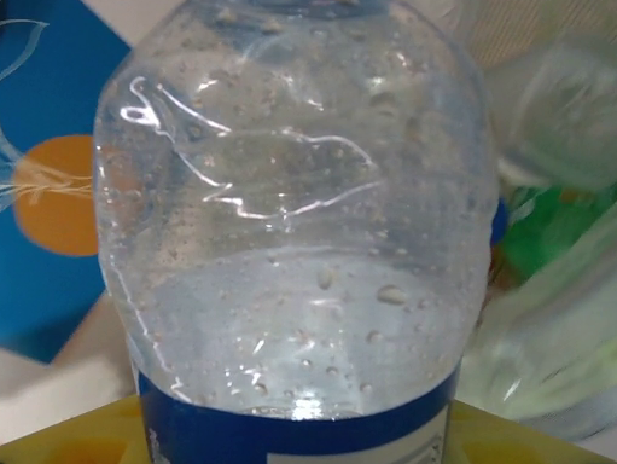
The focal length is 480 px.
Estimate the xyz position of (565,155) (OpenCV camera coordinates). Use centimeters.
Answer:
(11.3, -3.4, 21.3)

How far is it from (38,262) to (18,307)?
0.211ft

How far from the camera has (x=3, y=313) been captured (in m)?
0.579

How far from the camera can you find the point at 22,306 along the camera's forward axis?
591 mm

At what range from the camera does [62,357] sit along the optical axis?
648mm

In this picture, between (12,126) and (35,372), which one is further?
(35,372)

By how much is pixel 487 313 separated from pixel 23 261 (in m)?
0.579

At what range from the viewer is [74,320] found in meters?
0.642

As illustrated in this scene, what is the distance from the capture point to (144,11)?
0.569 metres

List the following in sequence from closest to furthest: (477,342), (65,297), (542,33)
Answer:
1. (477,342)
2. (542,33)
3. (65,297)

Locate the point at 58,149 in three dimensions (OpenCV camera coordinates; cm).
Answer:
(-30.1, -10.0, 55.9)

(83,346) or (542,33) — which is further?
(83,346)

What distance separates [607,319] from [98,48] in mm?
575

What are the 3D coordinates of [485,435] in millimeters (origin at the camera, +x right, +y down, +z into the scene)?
(27, 31, 73)

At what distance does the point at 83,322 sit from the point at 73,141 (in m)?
0.253

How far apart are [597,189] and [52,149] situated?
1.833 ft

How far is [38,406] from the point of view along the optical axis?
650 millimetres

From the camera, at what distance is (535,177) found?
22.7 centimetres

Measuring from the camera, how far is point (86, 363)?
0.675 m

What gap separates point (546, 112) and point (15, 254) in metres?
0.590

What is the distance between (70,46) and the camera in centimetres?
53.3

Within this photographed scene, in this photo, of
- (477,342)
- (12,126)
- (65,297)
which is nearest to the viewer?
(477,342)
